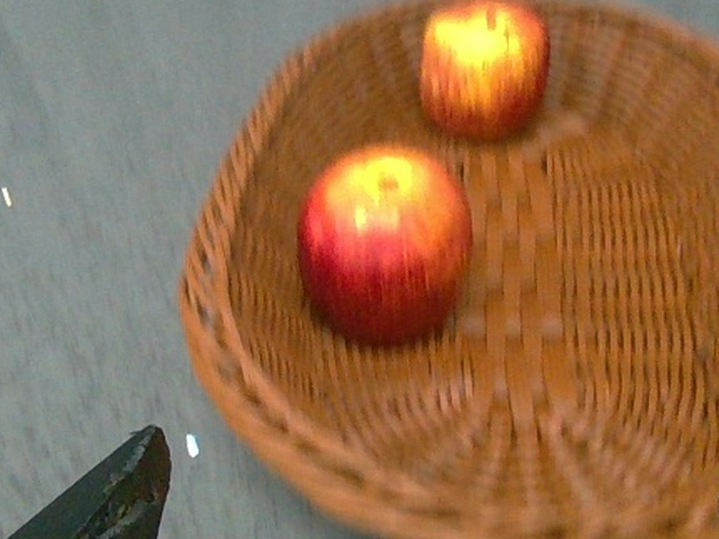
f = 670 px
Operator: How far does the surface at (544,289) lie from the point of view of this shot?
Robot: Approx. 29.3 cm.
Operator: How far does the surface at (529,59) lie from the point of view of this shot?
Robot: Approx. 34.1 cm.
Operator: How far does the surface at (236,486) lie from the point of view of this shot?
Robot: Approx. 24.3 cm.
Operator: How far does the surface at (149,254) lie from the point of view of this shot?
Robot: Approx. 34.4 cm.
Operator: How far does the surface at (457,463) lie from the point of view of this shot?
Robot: Approx. 23.2 cm.
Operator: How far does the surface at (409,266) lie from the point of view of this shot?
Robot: Approx. 23.8 cm.
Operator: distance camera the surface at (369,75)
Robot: Approx. 38.4 cm.
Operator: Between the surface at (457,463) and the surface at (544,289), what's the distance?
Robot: Approx. 9.8 cm.
